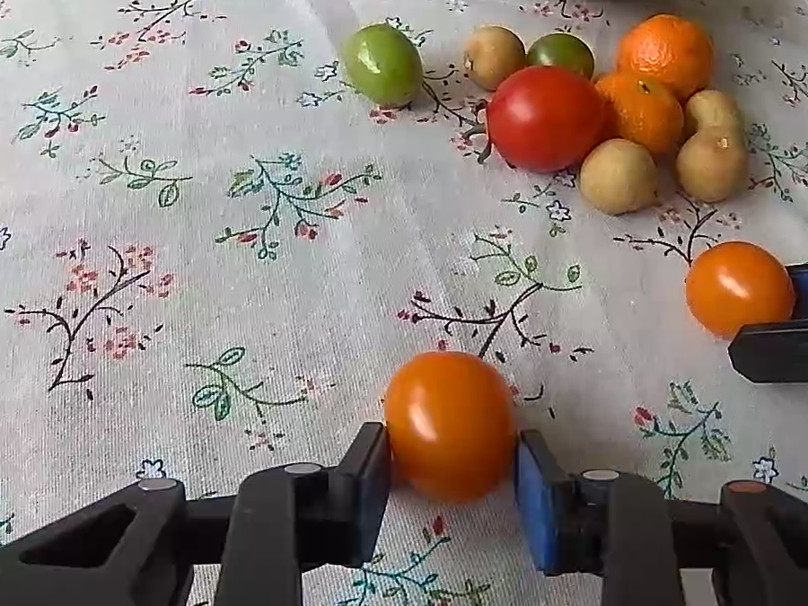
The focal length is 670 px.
Q: So how far away from us is the orange tomato at (448, 405) in this picture?
1) 256 mm
2) 144 mm
A: 2
Q: Set the gripper width for the red tomato at (548, 113): how wide is it?
1) 40 mm
2) 25 mm
A: 1
